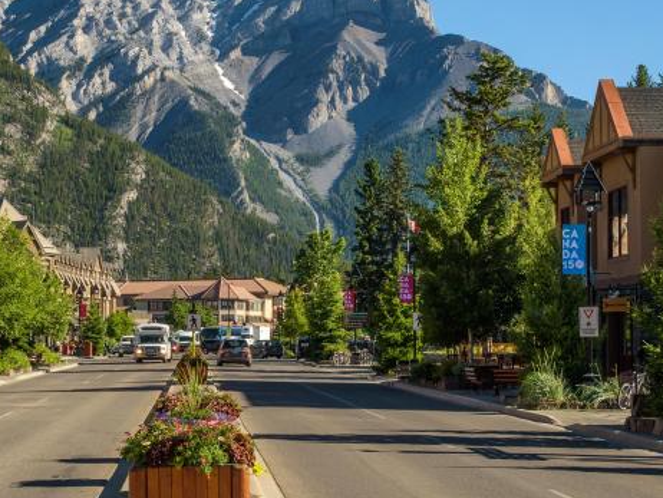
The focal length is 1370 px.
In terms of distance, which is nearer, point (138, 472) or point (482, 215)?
point (138, 472)

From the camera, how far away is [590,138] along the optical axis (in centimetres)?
5131

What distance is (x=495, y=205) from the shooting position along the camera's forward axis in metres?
53.3

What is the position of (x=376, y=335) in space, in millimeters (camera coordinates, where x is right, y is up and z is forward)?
(2339, -4553, 72949)

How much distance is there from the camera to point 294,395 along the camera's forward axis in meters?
44.4

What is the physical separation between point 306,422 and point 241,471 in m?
19.5

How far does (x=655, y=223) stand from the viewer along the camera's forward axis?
28.3 meters

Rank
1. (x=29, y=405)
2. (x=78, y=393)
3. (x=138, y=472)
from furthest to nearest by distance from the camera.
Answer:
1. (x=78, y=393)
2. (x=29, y=405)
3. (x=138, y=472)

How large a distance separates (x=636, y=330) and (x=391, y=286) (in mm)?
24421

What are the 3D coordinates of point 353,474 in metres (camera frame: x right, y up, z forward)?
(0.30, -3.13, 19.10)

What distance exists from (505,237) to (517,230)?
85 cm

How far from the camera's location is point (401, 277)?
6777 cm

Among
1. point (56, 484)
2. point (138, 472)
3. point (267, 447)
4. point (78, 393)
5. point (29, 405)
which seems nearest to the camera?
point (138, 472)

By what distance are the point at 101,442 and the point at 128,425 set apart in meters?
4.49

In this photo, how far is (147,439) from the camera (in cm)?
1099

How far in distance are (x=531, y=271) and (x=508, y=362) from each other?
7686 mm

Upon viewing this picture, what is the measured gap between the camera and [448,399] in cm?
4399

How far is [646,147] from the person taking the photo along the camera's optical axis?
46.3 meters

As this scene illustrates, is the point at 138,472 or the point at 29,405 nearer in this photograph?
the point at 138,472

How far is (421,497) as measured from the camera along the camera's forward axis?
1648 cm

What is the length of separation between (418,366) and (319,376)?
1142cm

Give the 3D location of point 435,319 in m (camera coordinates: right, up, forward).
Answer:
(3.94, -2.71, 53.28)

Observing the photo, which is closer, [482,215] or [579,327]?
[579,327]
